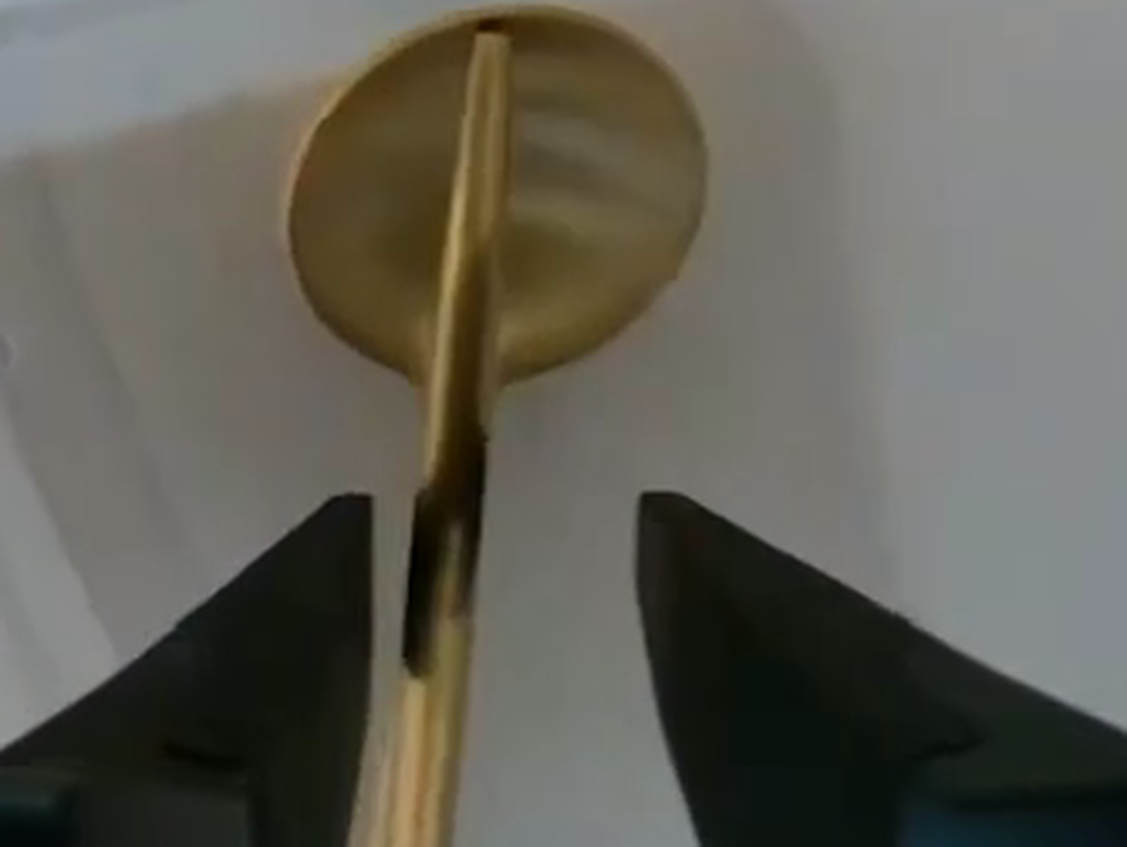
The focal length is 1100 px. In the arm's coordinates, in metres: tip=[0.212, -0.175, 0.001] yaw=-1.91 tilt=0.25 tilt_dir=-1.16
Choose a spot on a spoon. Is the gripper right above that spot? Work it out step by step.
Spoon: at (487, 248)
Spot straight below the gripper: (492, 515)
Gap right in the picture ≈ -0.001 m
Gap up in the picture ≈ 0.029 m
Picture right, in the arm's axes = (cos(yaw), sin(yaw)) = (cos(-1.91), sin(-1.91)) = (-0.333, -0.943)
Picture up, in the arm's axes = (-sin(yaw), cos(yaw)) = (0.943, -0.333)
Move = gap right · picture right + gap up · picture up = -0.001 · (-0.333, -0.943) + 0.029 · (0.943, -0.333) = (0.028, -0.009) m
Target = tip + move = (0.212, -0.175) + (0.028, -0.009) = (0.240, -0.184) m
Length of the move = √(0.028² + (-0.009)²) = 0.029 m
Lined up (within 0.02 m)? 0.029 ≥ 0.02, so no
